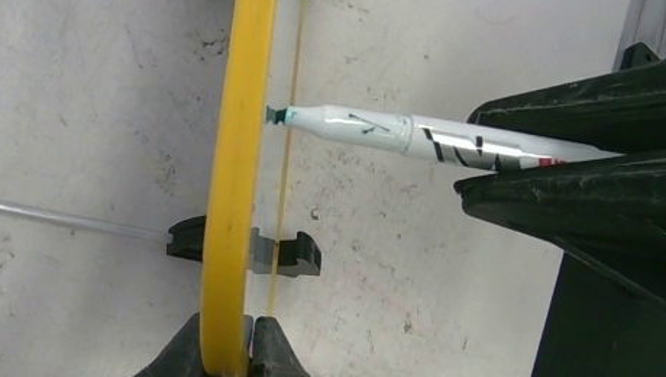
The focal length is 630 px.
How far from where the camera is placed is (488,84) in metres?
0.430

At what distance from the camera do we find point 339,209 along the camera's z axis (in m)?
0.341

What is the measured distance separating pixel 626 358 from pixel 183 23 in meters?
0.359

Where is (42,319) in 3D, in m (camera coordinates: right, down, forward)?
(-0.120, 0.054, 0.243)

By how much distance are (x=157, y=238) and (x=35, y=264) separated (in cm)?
5.4

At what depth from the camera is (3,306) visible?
0.773 feet

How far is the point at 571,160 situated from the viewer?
15.7 cm

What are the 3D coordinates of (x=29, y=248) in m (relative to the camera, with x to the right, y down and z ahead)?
(-0.126, 0.024, 0.247)

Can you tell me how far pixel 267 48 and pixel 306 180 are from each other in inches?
9.76

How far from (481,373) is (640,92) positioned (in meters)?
0.253

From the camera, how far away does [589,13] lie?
512mm

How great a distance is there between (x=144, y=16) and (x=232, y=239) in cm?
25.2

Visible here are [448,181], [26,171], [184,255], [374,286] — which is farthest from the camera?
[448,181]

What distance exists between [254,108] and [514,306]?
0.346m

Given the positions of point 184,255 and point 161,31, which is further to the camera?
point 161,31

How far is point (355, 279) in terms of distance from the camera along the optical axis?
1.100ft

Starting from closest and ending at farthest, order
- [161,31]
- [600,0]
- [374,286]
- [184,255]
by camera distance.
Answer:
1. [184,255]
2. [161,31]
3. [374,286]
4. [600,0]

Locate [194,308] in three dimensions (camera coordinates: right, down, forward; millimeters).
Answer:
(-64, 55, 281)

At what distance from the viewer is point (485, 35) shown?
440mm

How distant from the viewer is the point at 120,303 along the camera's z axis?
0.263 meters

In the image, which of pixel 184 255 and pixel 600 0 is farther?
pixel 600 0

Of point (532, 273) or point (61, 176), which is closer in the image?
point (61, 176)

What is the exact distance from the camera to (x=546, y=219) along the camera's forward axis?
0.521 feet
